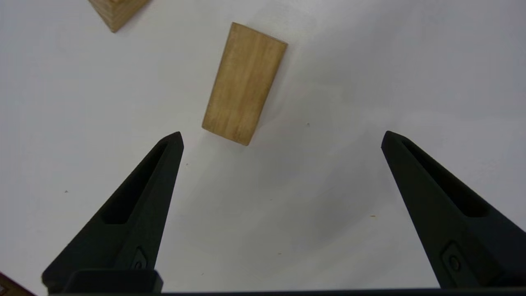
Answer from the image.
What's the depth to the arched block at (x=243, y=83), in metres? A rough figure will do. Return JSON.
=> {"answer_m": 0.14}
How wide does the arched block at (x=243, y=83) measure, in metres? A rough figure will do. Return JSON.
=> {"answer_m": 0.03}
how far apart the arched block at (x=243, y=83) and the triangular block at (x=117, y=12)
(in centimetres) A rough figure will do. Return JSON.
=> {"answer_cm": 9}
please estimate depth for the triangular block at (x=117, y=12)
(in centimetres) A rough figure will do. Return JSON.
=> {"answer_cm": 15}
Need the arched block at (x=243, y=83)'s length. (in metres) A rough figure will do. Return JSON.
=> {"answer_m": 0.06}
